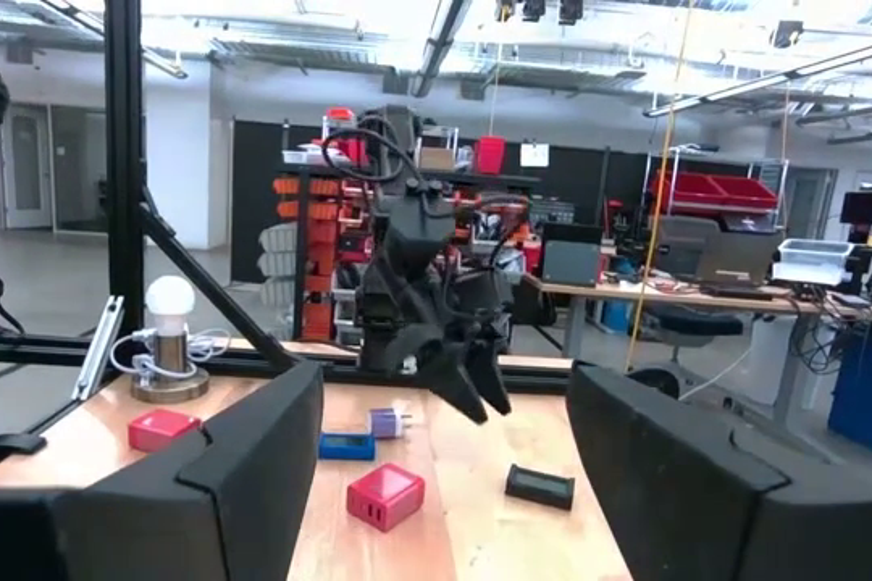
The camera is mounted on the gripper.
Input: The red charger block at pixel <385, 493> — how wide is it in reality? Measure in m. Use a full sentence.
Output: A gripper closing on the red charger block at pixel <385, 493> needs an opening of about 0.058 m.
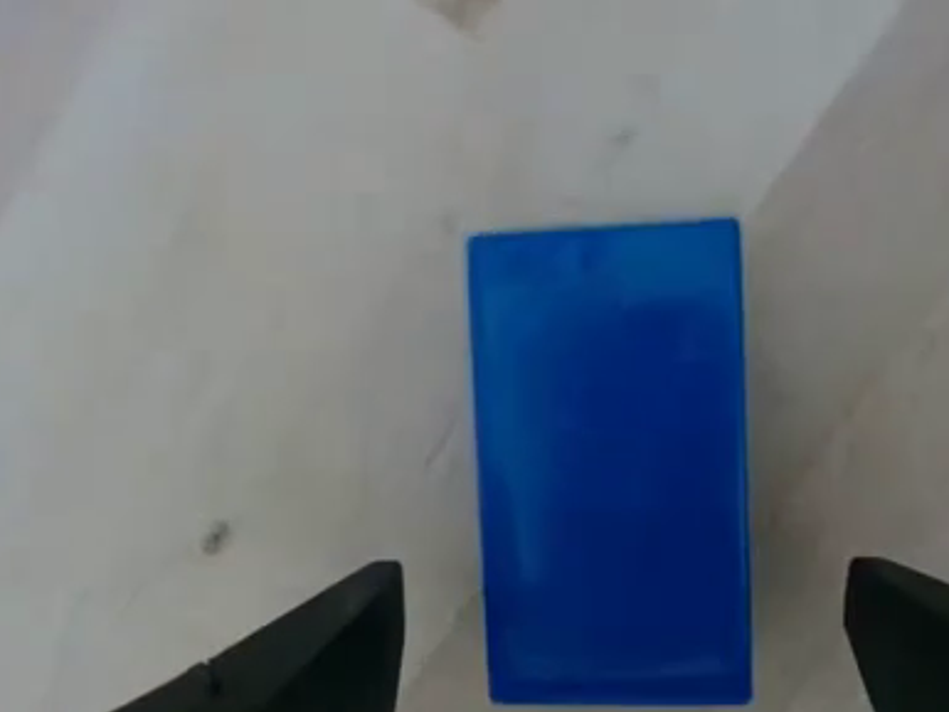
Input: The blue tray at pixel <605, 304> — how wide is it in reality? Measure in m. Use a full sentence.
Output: A gripper closing on the blue tray at pixel <605, 304> needs an opening of about 0.033 m.
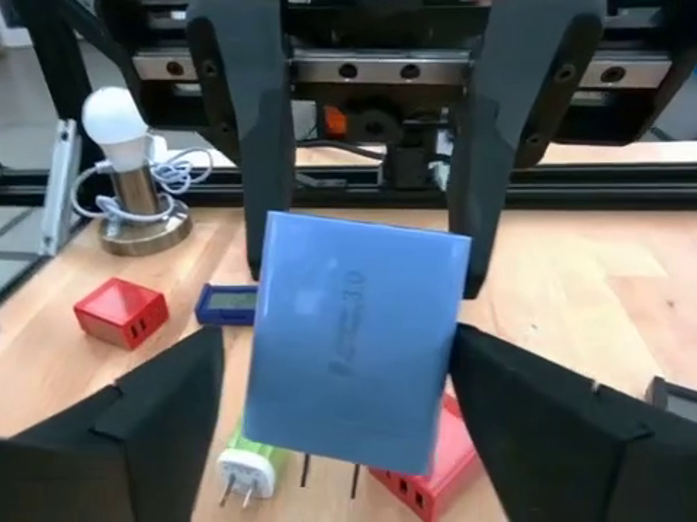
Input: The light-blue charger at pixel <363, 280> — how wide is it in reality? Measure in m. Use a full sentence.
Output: A gripper closing on the light-blue charger at pixel <363, 280> needs an opening of about 0.041 m.
